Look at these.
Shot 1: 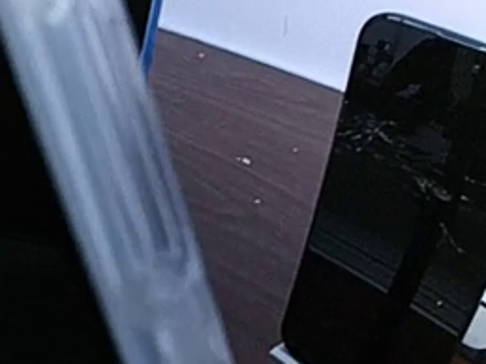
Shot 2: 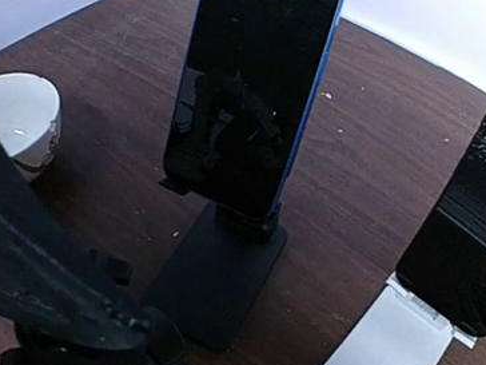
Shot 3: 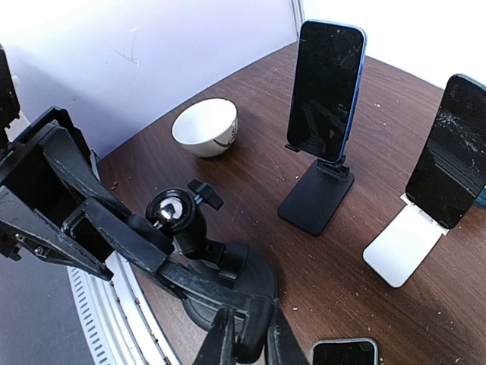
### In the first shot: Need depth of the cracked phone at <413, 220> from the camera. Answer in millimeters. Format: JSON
{"value_mm": 217}

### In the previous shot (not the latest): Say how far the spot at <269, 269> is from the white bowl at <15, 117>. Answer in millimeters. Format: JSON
{"value_mm": 268}

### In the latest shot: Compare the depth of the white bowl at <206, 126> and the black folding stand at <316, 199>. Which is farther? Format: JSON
{"value": "white bowl"}

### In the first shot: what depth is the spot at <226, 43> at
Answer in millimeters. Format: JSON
{"value_mm": 757}

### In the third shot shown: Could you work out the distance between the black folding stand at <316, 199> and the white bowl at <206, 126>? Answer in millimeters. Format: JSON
{"value_mm": 242}

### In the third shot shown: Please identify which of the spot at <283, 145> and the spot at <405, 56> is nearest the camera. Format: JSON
{"value": "spot at <283, 145>"}

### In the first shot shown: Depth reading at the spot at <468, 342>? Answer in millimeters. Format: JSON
{"value_mm": 333}

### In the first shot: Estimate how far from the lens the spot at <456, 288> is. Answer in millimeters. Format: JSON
{"value_mm": 211}

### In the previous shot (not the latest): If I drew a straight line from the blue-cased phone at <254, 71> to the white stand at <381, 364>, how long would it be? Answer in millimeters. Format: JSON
{"value_mm": 214}

